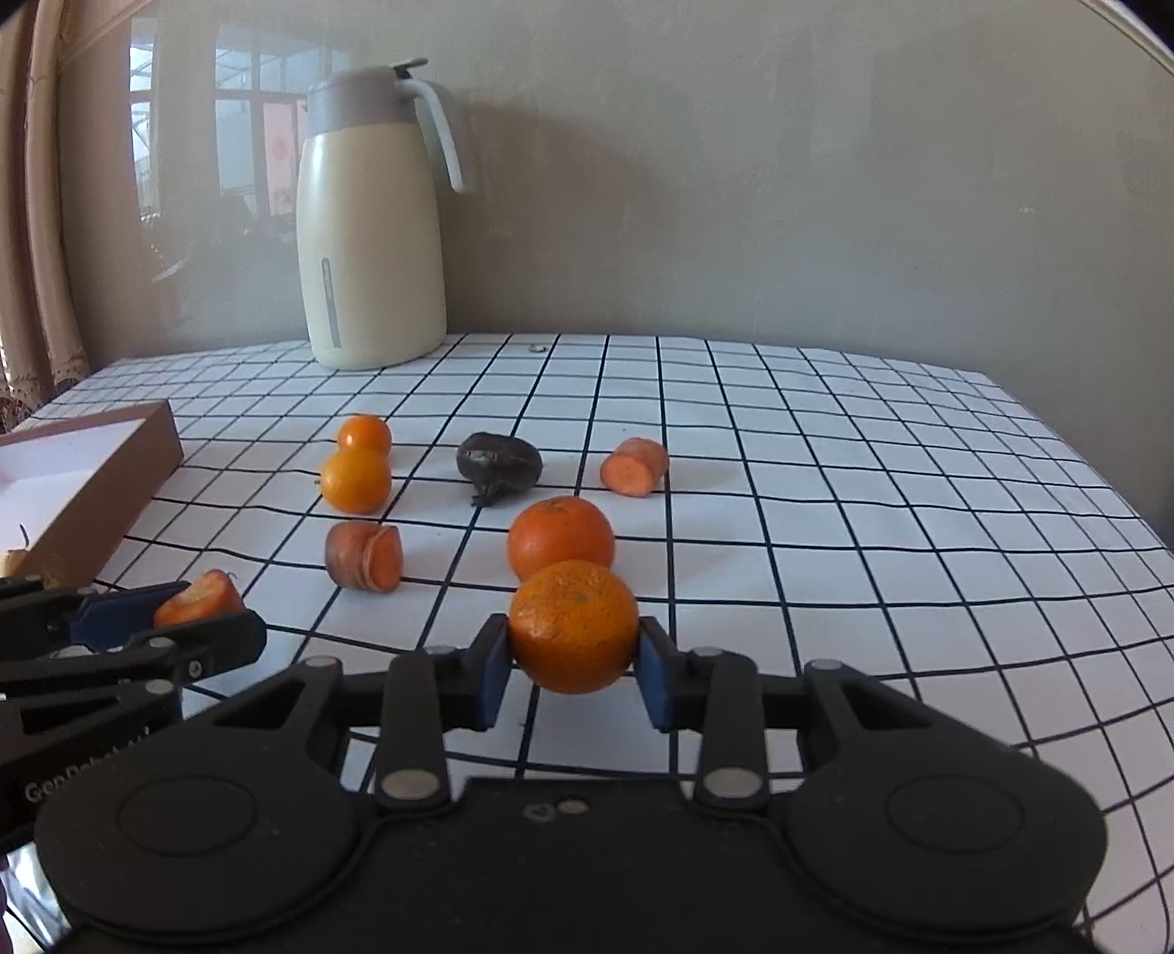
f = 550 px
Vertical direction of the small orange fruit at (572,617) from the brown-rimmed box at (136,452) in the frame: down
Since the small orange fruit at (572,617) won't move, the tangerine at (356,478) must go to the right in the image to meet it.
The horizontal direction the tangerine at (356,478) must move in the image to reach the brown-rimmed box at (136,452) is left.
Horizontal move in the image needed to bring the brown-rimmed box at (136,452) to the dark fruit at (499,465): right.
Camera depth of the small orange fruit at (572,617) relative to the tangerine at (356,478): closer.
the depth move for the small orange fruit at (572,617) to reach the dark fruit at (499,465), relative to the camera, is farther
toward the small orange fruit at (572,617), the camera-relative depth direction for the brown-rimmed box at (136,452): closer
